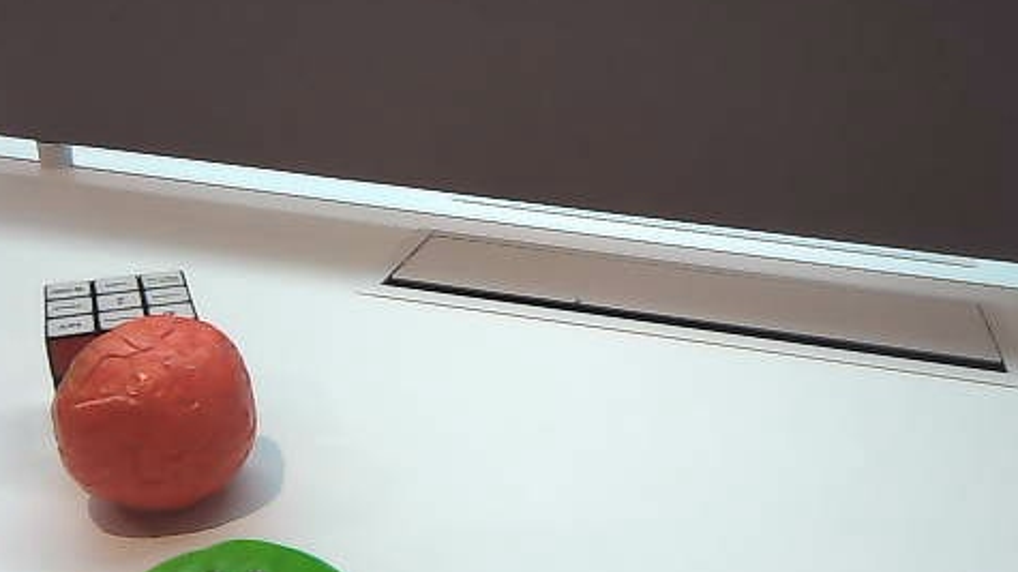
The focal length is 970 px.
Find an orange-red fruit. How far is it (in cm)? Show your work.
Pixel: (153, 408)
Endpoints: (138, 320), (169, 509)
Span in pixels = √((169 - 138)² + (509 - 320)²) = 192 px
Actual span ≈ 7.3 cm
Depth = focal length × actual span / span in pixels = 970 × 7.3 / 192 = 36.9 cm
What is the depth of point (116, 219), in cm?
67.2
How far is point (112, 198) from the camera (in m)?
0.707
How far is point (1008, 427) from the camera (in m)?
0.501
